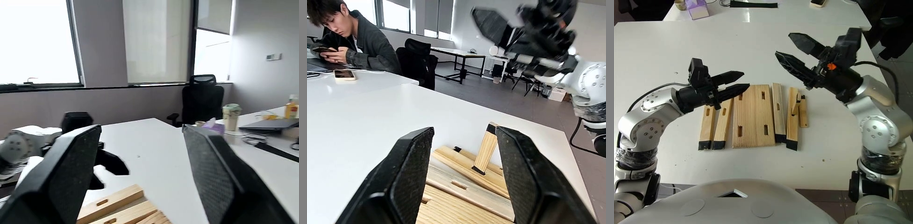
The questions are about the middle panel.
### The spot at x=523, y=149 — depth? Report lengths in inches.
2.6 in

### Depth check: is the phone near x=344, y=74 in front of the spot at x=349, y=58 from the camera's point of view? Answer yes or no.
yes

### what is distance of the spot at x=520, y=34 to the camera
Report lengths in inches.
7.3 in

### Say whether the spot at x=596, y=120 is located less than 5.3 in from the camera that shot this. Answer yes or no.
no

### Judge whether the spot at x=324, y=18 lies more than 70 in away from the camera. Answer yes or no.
no

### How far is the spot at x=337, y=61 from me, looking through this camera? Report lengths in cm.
88.4 cm

